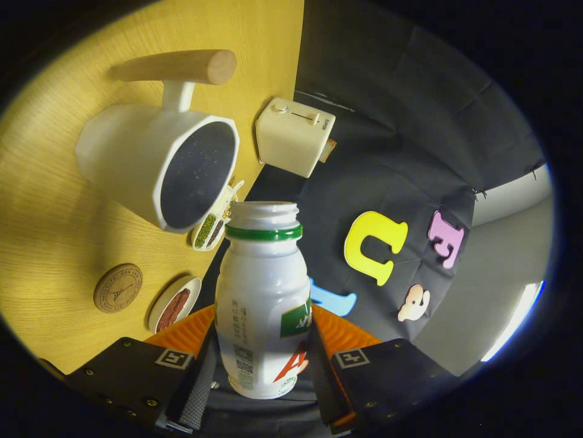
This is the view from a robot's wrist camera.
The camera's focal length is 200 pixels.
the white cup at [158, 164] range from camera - 69 mm
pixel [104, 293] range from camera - 140 mm
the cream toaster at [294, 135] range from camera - 389 mm
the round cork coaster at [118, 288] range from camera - 169 mm
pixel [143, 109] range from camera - 81 mm
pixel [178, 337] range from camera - 74 mm
